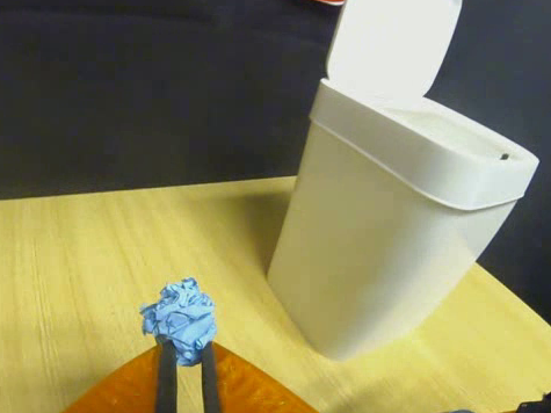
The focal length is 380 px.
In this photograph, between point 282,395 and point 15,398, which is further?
point 15,398

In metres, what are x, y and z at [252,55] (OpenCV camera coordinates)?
(-0.021, -0.216, 0.435)

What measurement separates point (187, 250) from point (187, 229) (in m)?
0.048

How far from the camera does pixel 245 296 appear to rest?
43.9 centimetres

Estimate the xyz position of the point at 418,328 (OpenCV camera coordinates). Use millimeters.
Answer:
(203, 186, 460)

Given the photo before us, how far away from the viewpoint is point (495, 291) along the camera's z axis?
0.586 meters

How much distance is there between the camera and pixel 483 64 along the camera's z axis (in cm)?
67.9

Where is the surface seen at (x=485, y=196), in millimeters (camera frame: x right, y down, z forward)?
(166, -6, 258)

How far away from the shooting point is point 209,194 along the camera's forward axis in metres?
0.594

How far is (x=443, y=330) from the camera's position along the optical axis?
470 mm

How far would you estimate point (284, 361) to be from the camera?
36.9 cm

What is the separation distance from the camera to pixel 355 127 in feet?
0.984

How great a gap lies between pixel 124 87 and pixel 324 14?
28.5 centimetres

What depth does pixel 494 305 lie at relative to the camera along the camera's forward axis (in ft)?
1.794

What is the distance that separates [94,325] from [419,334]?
15.73 inches

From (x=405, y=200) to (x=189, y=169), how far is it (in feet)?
1.144

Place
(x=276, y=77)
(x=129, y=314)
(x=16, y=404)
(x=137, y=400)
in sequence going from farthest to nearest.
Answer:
(x=276, y=77) > (x=129, y=314) > (x=16, y=404) > (x=137, y=400)

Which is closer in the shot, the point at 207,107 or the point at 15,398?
the point at 15,398

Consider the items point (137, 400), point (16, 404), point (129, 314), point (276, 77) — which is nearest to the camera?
point (137, 400)

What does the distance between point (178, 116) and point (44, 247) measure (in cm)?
25.4

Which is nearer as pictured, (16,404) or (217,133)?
(16,404)

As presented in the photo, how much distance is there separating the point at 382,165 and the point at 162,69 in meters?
0.279

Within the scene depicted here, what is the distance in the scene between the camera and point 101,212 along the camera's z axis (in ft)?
1.541
